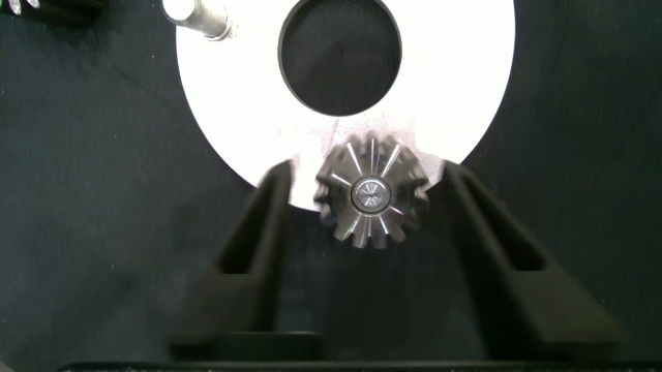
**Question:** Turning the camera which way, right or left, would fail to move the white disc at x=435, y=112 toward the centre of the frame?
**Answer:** Left.

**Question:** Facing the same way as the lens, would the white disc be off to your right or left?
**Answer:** Right.

